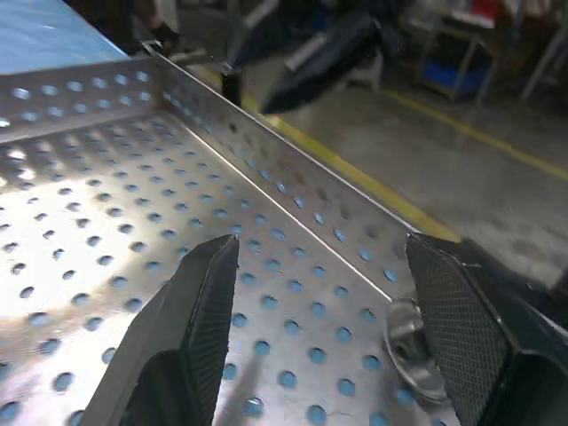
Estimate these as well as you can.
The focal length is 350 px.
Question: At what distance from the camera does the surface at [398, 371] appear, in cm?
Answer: approximately 13.1cm

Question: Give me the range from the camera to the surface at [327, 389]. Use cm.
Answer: approximately 12.7cm

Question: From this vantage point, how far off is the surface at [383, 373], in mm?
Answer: approximately 134mm

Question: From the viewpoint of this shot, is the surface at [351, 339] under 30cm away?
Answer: yes

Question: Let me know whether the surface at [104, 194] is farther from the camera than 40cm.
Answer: no

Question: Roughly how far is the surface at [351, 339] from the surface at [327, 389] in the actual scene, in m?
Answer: approximately 0.024m

